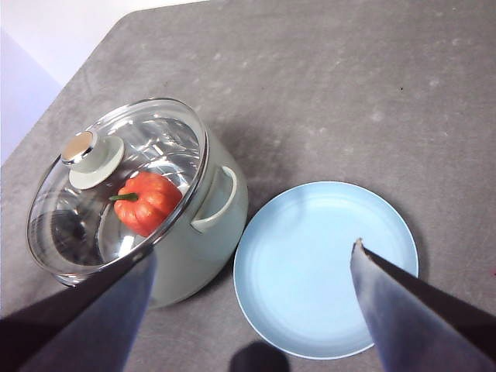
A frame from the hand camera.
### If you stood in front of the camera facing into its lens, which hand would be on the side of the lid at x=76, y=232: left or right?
right

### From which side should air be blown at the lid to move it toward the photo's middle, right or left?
left

